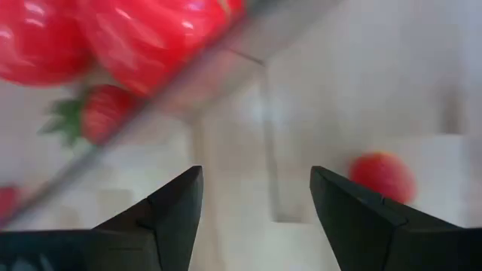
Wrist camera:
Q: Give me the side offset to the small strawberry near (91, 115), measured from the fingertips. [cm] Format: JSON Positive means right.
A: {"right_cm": -8.0}
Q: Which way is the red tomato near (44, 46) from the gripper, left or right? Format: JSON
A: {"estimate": "left"}
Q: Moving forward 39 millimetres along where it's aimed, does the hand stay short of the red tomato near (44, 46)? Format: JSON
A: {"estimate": false}
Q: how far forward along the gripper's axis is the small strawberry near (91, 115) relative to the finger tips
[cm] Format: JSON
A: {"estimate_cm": 1.3}
